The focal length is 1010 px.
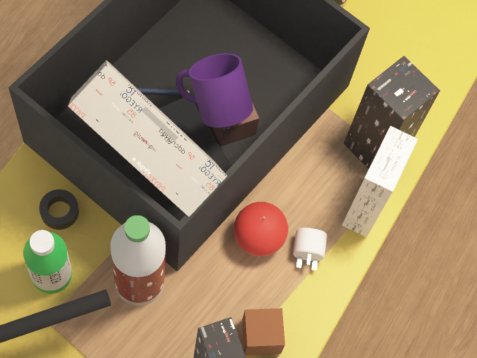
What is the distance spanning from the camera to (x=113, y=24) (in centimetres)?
145.1

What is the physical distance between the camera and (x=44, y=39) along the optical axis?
7.569ft

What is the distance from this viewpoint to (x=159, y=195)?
4.808ft

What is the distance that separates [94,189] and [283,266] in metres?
0.288

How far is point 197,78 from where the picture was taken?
4.523 ft

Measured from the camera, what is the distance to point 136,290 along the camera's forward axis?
133.5 cm

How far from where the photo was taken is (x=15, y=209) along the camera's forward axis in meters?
1.446

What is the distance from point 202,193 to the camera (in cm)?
127.5

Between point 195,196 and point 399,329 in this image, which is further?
point 399,329

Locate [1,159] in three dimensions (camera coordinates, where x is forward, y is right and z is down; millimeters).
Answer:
(2184, -511, -43)

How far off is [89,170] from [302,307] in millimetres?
355

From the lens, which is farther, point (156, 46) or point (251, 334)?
point (156, 46)

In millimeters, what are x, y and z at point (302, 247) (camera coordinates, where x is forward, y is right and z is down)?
(1416, 89, 96)

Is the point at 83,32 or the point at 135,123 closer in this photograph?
the point at 135,123

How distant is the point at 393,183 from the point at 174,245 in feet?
0.981

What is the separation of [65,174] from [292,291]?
364mm

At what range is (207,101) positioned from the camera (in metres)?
1.389

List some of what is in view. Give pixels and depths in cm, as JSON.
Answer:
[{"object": "bottle", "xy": [48, 262], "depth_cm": 130.5}, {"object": "mug", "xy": [218, 93], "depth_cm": 137.8}]
